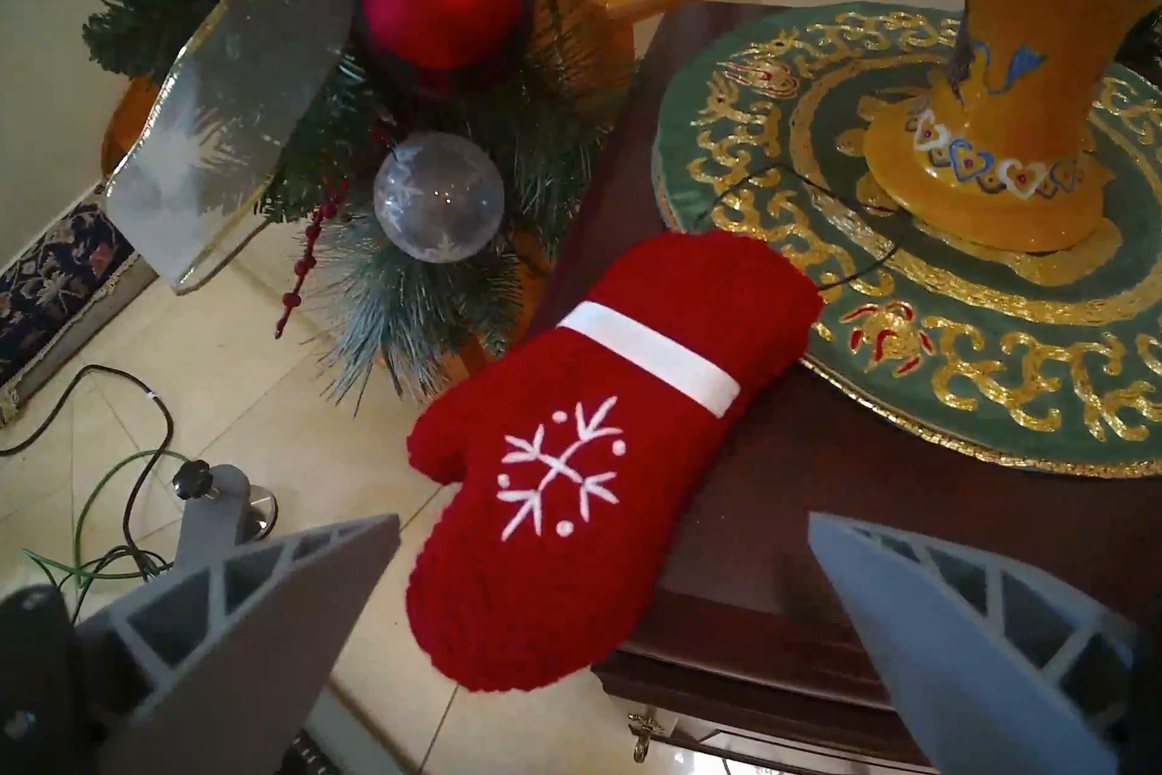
Input: What is the true length of the red mitten ornament at pixel (579, 441), not its size in pixels (cm)? Use a full sentence.
Output: The actual length of the red mitten ornament at pixel (579, 441) is close to 12.3 centimeters.
Input: I'd like the distance from the camera to the red mitten ornament at pixel (579, 441). (Unit: cm) Use a full sentence.
Output: Along the camera's viewing axis, the red mitten ornament at pixel (579, 441) is 13.9 centimeters out.
